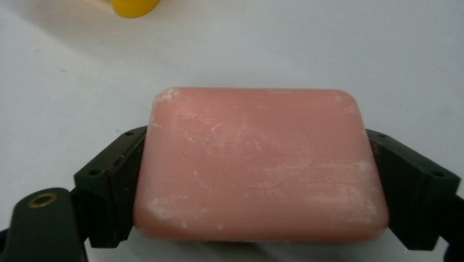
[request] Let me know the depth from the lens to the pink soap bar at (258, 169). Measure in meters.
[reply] 0.070
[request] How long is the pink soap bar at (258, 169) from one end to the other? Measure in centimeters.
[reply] 7.2
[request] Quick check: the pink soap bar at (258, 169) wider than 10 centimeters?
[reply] no
